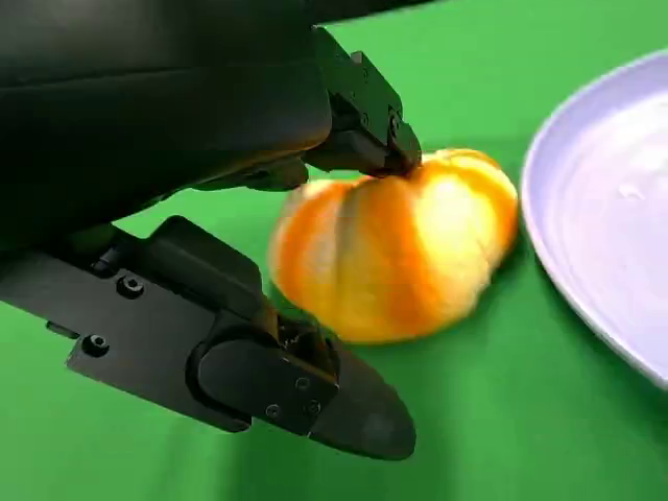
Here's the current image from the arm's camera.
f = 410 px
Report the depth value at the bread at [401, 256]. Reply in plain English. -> Close to 14cm.
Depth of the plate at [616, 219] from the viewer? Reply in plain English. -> Roughly 16cm.
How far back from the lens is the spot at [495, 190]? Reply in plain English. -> Estimated at 16cm.
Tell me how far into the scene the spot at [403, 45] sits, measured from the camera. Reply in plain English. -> I'd estimate 34cm.
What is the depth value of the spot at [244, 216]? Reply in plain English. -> Its depth is about 25cm.
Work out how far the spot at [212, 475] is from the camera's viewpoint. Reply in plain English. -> Close to 15cm.
